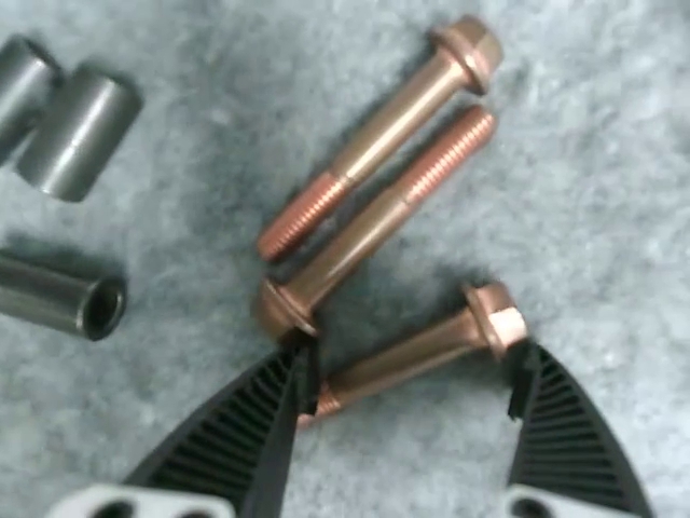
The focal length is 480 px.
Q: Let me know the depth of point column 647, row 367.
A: 4.6 inches
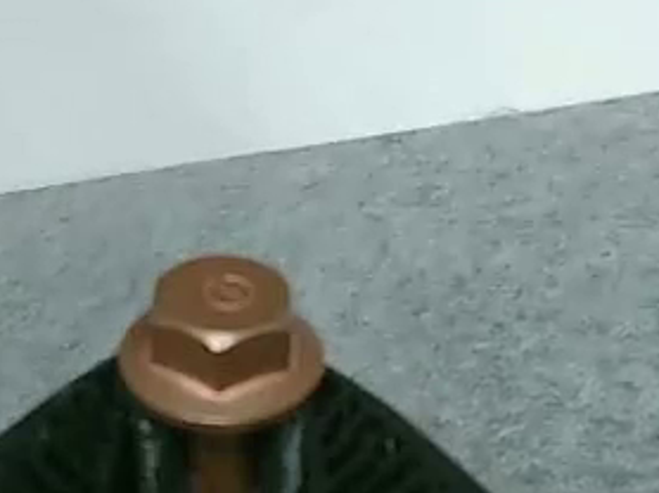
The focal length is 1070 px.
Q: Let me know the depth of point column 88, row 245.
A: 22.6 inches
